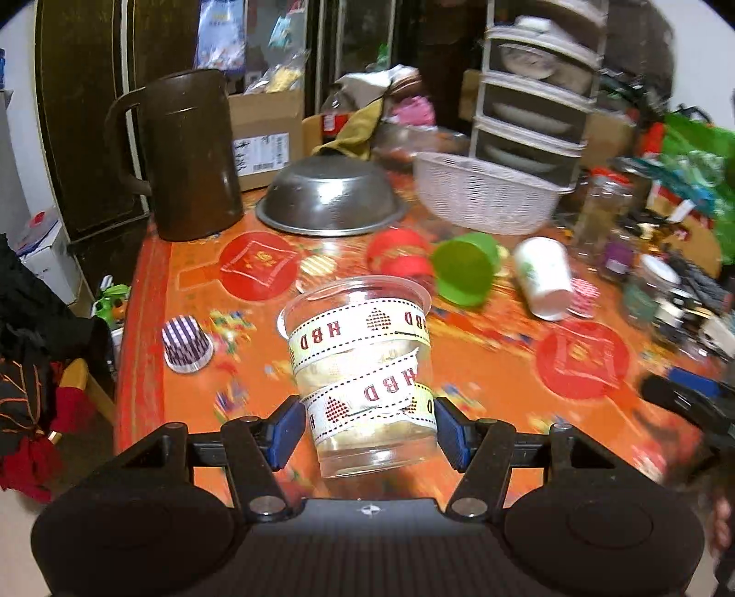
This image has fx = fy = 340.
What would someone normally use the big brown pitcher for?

It is normally used for holding and pouring water or other drinks.

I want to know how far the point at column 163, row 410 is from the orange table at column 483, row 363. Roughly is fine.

A straight line from the point at column 163, row 410 to the orange table at column 483, row 363 would be 30 centimeters long.

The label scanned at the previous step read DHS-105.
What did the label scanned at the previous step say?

DHS-105

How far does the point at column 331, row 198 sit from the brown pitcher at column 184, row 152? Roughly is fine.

The straight-line distance between the brown pitcher at column 184, row 152 and the point at column 331, row 198 is 23 centimeters.

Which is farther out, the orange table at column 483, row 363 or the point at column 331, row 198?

Of the two, the orange table at column 483, row 363 and the point at column 331, row 198, the farther is the point at column 331, row 198.

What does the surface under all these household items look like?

It is a table with a bright orange, patterned covering.

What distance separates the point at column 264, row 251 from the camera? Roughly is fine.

Seen from the camera, the point at column 264, row 251 lies at a depth of 44 centimeters.

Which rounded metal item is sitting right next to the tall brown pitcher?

An upside-down metal bowl

